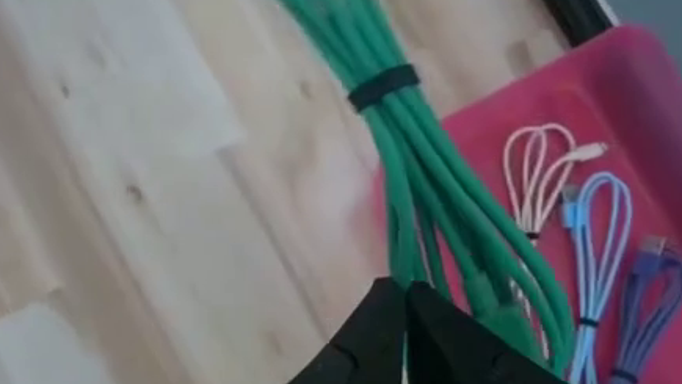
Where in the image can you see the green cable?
[386,116]

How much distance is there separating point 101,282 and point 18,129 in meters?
0.104

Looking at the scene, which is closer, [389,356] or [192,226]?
[389,356]

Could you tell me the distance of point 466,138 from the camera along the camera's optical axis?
1.090 ft

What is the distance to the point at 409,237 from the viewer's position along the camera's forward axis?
0.107 m

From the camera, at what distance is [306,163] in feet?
1.044

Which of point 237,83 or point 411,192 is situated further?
point 237,83

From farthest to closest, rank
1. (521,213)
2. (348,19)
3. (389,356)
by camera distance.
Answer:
(521,213) > (348,19) > (389,356)

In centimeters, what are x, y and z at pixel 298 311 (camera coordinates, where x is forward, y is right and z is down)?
(29.8, -2.5, 7.0)

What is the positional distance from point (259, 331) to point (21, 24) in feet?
0.772

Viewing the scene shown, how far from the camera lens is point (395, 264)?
0.359 feet

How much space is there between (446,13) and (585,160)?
0.137 m

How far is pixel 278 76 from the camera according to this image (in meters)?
0.329

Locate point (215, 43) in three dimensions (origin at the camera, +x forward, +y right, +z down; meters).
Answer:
(0.329, -0.079, -0.094)

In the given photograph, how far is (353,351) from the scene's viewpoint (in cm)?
7.1

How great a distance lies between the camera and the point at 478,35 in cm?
35.1

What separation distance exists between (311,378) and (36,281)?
27.9 centimetres

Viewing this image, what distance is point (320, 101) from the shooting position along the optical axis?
0.328 m
